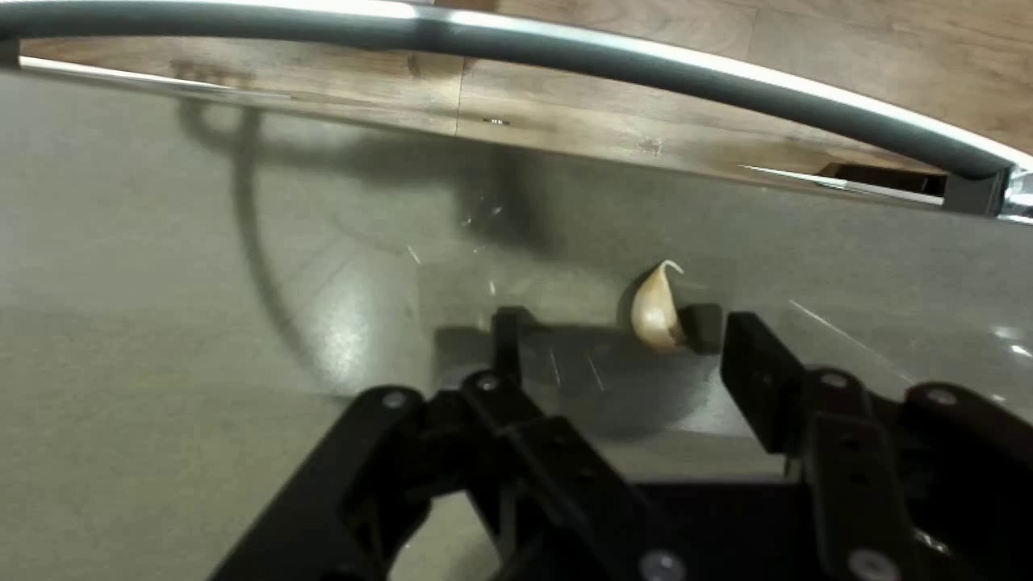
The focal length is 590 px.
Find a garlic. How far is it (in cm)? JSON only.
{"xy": [654, 315], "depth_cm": 17.0}
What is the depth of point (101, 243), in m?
0.158
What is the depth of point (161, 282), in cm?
16.3
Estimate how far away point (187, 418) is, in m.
0.174
